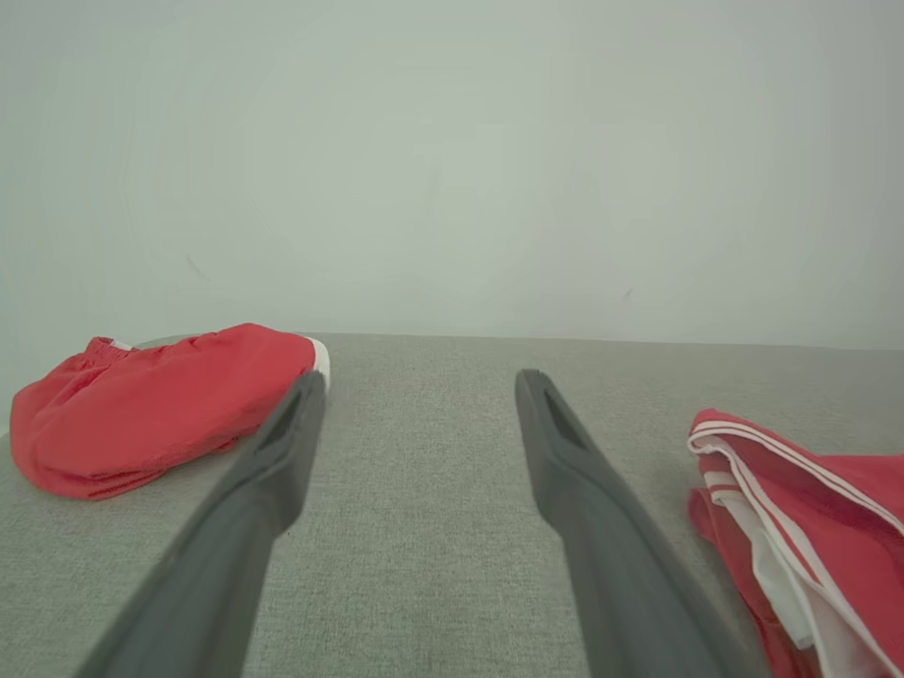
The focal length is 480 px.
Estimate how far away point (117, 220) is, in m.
0.617
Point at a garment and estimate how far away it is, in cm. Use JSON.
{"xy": [891, 544], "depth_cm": 20.1}
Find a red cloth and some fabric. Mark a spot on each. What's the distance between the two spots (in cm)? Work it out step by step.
Red cloth: at (132, 409), depth ≈ 29.0 cm
Fabric: at (416, 615), depth ≈ 21.8 cm
Difference across the image ≈ 19.7 cm
Depth difference = 29.0 - 21.8 = 7.2 cm
Total distance = √(difference across the image² + depth difference²) = √(19.7² + 7.2²) = 21.0 cm
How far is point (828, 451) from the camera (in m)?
0.320
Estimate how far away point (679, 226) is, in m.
0.607
